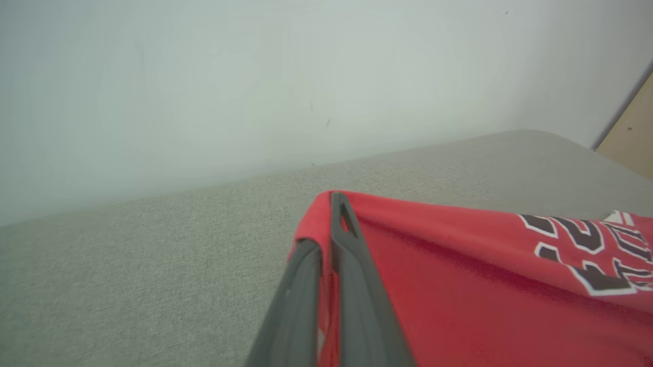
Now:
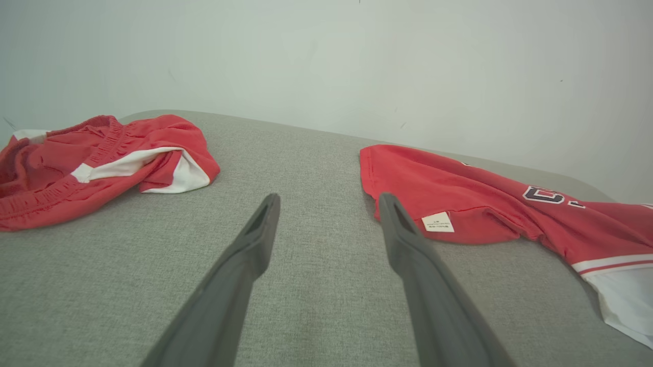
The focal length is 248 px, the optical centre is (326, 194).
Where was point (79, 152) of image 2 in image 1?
out of view
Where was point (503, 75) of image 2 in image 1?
[441, 26]
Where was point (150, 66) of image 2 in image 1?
out of view
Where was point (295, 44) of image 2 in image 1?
[108, 50]
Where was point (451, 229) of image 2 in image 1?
out of view
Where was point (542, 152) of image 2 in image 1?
[494, 108]
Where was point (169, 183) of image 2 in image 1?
out of view
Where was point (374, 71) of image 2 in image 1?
[261, 61]
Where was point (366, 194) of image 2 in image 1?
out of view
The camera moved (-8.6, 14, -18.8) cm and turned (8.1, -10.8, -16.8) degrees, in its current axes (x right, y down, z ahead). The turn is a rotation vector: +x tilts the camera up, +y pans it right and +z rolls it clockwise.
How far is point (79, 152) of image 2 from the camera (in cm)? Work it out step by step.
In image 1: out of view, so can't triangulate
Estimated depth ≈ 24.8 cm
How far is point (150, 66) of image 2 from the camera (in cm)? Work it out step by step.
In image 1: out of view, so can't triangulate
Estimated depth ≈ 55.7 cm
